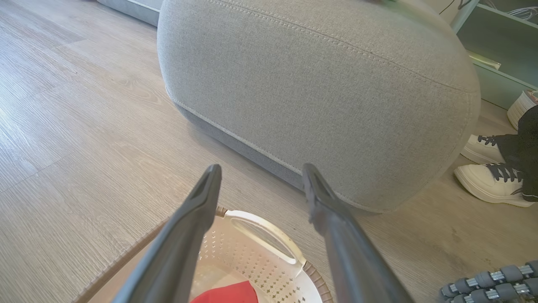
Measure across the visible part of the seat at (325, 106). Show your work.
True span ≈ 53.2 cm
Opposite edges: (176, 106), (480, 106)
Span in pixels = 480 - 176 = 304 px
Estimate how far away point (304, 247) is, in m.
0.402
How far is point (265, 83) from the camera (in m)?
0.318
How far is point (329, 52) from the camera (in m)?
0.261
